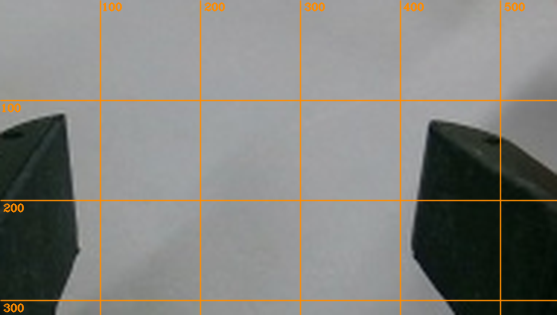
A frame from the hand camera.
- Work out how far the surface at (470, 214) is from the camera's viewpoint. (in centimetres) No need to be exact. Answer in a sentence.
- The estimated depth of the surface at (470, 214) from the camera is 10 cm.
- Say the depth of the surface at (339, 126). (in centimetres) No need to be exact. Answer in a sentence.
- From the viewpoint of this photo, the surface at (339, 126) is 18 cm away.
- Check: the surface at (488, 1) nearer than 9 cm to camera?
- no
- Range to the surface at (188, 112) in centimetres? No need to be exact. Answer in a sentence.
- Relative to the camera, the surface at (188, 112) sits at a depth of 17 cm.
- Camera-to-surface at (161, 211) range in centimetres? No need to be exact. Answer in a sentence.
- The surface at (161, 211) is at a depth of 15 cm.
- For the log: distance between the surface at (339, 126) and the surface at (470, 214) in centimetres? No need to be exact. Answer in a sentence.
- The 3D distance between the surface at (339, 126) and the surface at (470, 214) comes to 8 cm.
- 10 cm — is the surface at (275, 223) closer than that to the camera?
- no
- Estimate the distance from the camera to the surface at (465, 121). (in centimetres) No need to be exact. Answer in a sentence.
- The picture puts the surface at (465, 121) at a depth of 19 cm.
